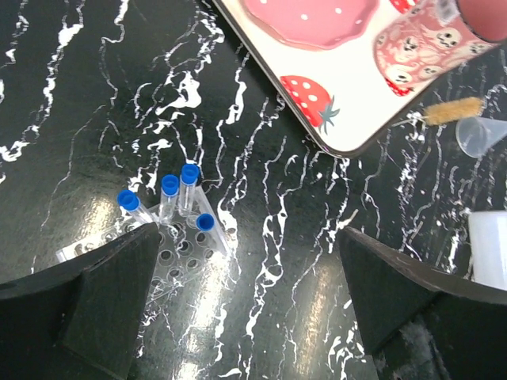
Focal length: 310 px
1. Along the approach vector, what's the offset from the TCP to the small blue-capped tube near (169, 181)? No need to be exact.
0.08 meters
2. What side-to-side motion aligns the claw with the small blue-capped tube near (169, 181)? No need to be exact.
left by 0.06 meters
